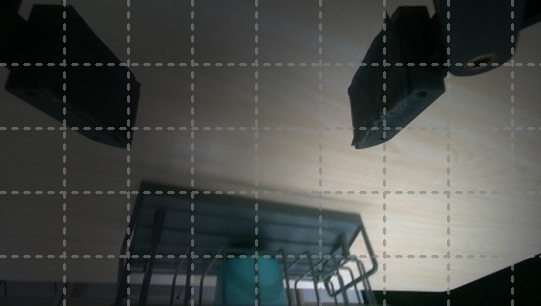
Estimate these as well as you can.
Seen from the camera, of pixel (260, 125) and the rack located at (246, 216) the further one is the rack located at (246, 216).
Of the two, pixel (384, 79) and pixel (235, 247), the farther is pixel (235, 247).
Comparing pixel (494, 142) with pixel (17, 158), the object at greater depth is pixel (494, 142).
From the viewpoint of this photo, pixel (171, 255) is 265 millimetres away.
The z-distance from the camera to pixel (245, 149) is 224 millimetres.
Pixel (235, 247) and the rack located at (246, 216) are 41 millimetres apart.
